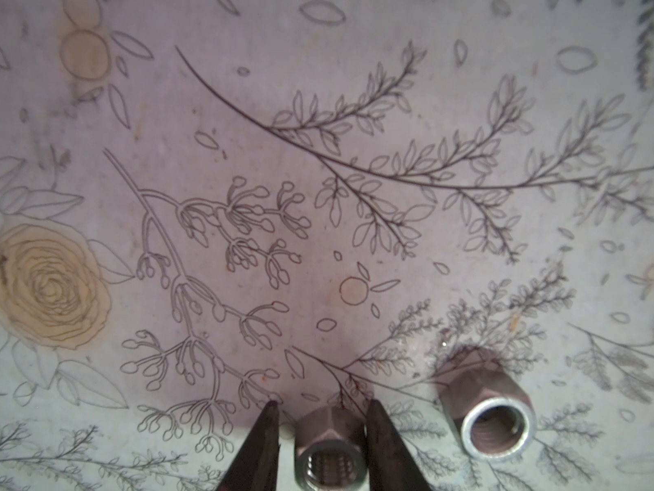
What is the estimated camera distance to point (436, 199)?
0.081 meters

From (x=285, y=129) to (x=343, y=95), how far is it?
0.058ft

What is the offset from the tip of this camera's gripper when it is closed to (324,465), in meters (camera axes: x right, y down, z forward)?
(0.001, 0.013, -0.003)

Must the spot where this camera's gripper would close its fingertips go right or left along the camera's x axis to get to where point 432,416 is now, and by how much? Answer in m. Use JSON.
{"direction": "right", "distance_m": 0.039}

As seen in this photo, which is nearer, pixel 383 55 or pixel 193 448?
pixel 383 55

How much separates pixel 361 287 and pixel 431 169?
1.51 inches

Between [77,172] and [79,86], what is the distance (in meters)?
0.022

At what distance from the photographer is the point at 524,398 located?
0.085 m

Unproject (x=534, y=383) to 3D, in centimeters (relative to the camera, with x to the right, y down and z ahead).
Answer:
(7.2, 4.5, 9.3)

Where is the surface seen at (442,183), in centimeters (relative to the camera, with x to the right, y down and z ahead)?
(3.3, -1.7, 8.1)

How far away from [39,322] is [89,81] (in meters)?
0.073

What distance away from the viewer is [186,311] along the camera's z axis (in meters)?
0.088

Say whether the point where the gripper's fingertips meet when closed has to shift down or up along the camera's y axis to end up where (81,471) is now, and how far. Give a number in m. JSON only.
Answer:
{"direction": "down", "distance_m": 0.026}

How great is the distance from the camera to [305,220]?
0.082 m

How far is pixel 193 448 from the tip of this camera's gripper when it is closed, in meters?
0.050

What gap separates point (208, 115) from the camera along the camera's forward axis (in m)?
0.077

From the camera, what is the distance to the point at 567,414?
9.6 cm

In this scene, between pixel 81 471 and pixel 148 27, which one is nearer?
pixel 148 27

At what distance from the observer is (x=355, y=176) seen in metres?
0.080

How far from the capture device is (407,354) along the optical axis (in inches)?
3.58

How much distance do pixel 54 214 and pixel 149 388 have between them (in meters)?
0.060

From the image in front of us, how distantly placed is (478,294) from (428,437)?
0.173 ft

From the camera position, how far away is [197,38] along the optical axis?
0.073m

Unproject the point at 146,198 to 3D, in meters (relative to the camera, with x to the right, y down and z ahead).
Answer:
(-0.053, -0.013, 0.081)
